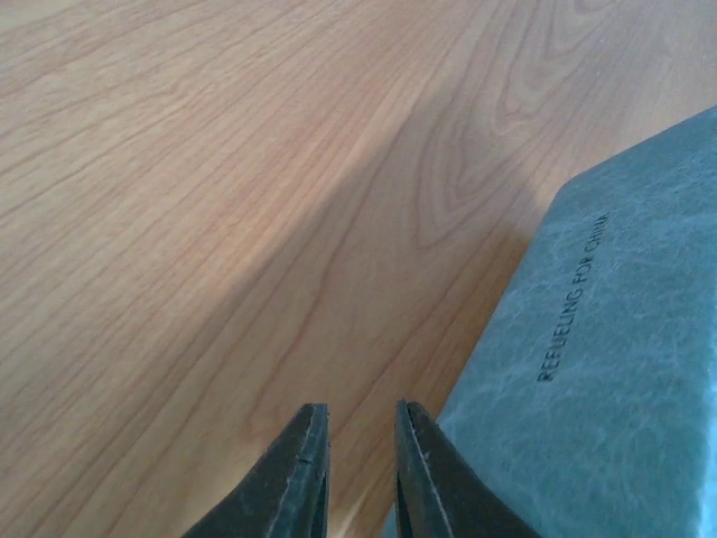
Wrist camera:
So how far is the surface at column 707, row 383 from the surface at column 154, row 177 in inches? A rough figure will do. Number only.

6

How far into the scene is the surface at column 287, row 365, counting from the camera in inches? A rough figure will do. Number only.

5

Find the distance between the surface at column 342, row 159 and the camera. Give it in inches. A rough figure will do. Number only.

7

